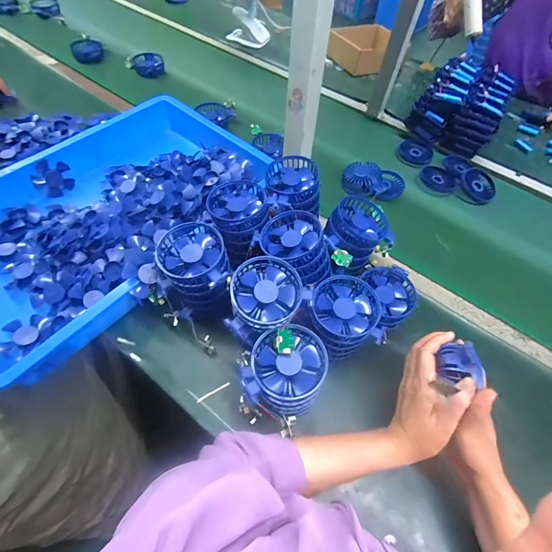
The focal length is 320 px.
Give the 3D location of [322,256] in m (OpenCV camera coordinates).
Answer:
(0.067, -0.028, 0.462)

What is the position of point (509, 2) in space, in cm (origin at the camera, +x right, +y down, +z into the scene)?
(67.5, -79.2, 92.7)

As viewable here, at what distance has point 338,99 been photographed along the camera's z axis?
2.964ft

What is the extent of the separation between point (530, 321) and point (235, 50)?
45.08 inches

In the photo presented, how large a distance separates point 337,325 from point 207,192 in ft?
1.082

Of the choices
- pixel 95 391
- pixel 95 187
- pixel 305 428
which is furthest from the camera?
pixel 95 391

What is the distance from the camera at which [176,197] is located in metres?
0.569

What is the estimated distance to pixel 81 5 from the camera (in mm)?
1134

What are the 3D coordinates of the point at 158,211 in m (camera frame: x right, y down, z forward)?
(-0.206, -0.113, 0.561)

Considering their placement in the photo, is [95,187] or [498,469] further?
[95,187]

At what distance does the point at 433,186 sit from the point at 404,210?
0.273 feet

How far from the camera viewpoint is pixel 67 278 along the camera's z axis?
0.520 m

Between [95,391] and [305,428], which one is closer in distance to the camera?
[305,428]

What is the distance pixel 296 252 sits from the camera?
17.93 inches

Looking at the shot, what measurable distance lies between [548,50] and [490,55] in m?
0.175

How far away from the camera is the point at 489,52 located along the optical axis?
102.8cm

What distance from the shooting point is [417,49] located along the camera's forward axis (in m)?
1.097

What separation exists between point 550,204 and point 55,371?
1150mm

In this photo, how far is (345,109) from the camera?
866 mm

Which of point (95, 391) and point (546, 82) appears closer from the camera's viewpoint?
point (95, 391)

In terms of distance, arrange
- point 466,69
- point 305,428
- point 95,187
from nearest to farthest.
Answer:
point 305,428
point 95,187
point 466,69

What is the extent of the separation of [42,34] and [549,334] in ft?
5.359

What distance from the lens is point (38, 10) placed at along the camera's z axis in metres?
1.056
